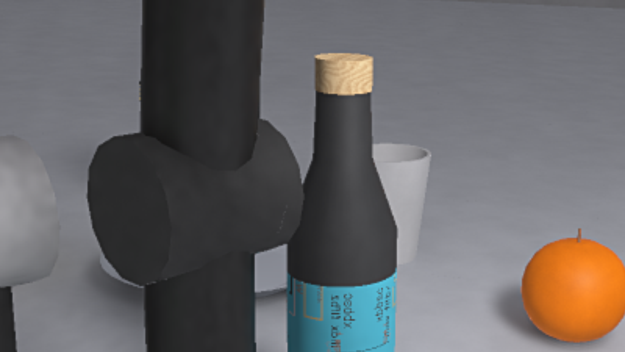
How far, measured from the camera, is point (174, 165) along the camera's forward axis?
42.1 cm

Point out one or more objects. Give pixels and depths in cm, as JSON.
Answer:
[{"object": "bottle", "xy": [341, 290], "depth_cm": 51.4}]

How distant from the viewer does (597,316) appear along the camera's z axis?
26.66 inches

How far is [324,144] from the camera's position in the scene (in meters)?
0.513

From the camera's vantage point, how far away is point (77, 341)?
73.5 cm

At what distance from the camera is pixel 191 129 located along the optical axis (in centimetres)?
42.3

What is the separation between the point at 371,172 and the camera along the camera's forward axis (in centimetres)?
51.8

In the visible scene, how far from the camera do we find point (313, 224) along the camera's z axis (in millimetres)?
513
